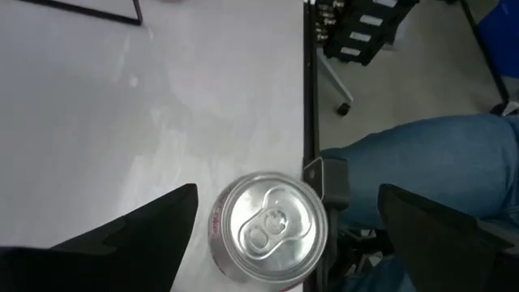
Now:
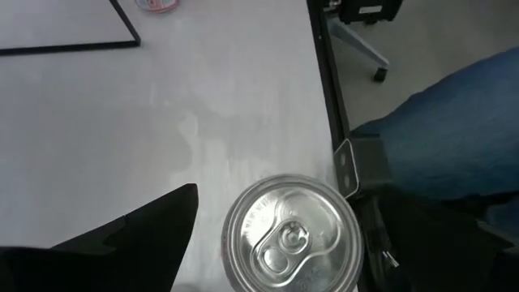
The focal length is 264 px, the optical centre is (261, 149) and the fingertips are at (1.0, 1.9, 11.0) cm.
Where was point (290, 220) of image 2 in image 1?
[274, 209]
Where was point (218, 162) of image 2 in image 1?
[186, 156]
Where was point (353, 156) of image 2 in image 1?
[323, 172]
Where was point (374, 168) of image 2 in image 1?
[338, 185]
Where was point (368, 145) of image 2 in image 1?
[336, 166]
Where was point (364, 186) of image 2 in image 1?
[326, 199]
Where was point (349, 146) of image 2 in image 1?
[320, 163]
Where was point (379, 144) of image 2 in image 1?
[345, 168]
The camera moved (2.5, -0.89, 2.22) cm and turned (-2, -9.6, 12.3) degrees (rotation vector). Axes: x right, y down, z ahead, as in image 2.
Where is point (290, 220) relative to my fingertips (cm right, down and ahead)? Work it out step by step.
Same point in image 1: (274, 209)
Lens distortion: small
With the camera's turn undone = (274, 209) rotated by (2, 9.6, -12.3) degrees = (330, 192)
Parallax in x = 330 - 290 = 40 px
Pixels from centre = 330 - 261 = 69 px
Depth = (focal length * move right - pixels from centre * move ahead) / parallax = (264 * 2.5 - 69 * 2.22) / 40 = (660 - 153.18) / 40 = 506.82 / 40 = 12.7 cm
Right of the camera = (x - centre x) * depth / focal length = (290 - 261) * 12.7 / 264 = 1.4 cm
Down from the camera = (y - centre y) * depth / focal length = (220 - 149) * 12.7 / 264 = 3.4 cm
From the fingertips = (right, down, depth) - fingertips = (1.4, 3.4, 12.7) - (1.0, 1.9, 11.0) = (0.4, 1.5, 1.7) cm
Would closing now pinch that exact spot? no
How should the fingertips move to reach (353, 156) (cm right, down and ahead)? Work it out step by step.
Same point in image 1: (323, 172)
Lens distortion: small, but there's too little parallax to triangulate reliably
Estimated depth: about 20.3 cm
Right of the camera = (x - centre x) * depth / focal length = (353 - 261) * 20.3 / 264 = 7.1 cm
Down from the camera = (y - centre y) * depth / focal length = (156 - 149) * 20.3 / 264 = 0.5 cm
From the fingertips = (right, down, depth) - fingertips = (7.1, 0.5, 20.3) - (1.0, 1.9, 11.0) = (6.1, -1.4, 9.3) cm
Would closing now pinch that exact spot? no
